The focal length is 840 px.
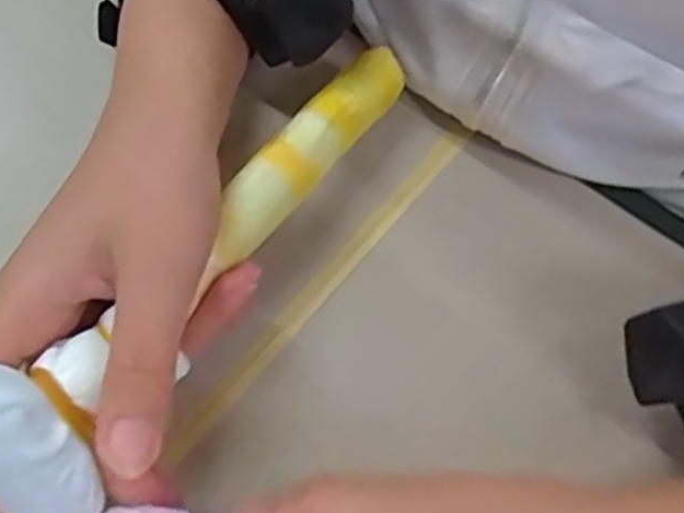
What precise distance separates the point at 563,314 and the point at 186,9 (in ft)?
0.629

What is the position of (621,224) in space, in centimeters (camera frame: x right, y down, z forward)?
(11.4, -1.4, 37.7)

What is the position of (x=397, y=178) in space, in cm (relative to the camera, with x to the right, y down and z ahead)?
(2.1, -3.3, 35.2)

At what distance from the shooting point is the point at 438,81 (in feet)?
1.105

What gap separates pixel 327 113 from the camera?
0.310m

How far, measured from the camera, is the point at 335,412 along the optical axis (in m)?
0.324

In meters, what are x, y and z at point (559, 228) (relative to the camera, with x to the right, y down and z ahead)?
(0.090, -0.013, 0.377)

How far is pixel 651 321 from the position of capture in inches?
11.13

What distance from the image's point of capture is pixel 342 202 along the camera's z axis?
0.346 metres

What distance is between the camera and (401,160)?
0.355m

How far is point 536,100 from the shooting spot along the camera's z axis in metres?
0.330

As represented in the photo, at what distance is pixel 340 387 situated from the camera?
1.080 feet

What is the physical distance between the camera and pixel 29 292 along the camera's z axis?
0.242 metres
